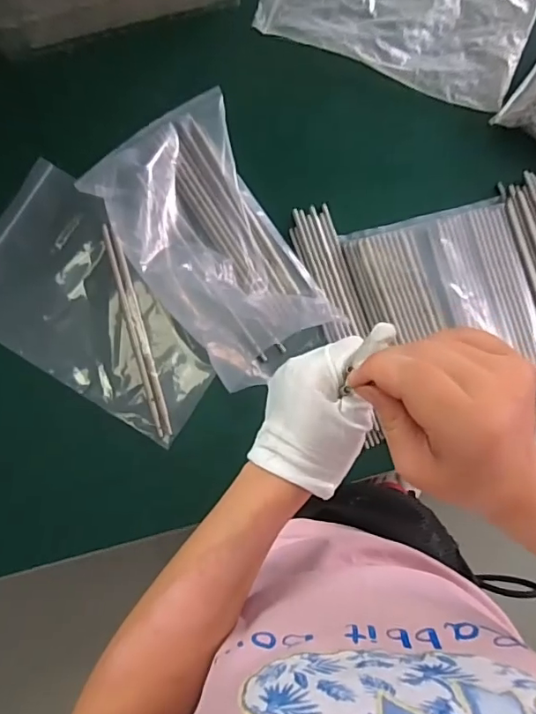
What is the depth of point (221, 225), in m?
0.51
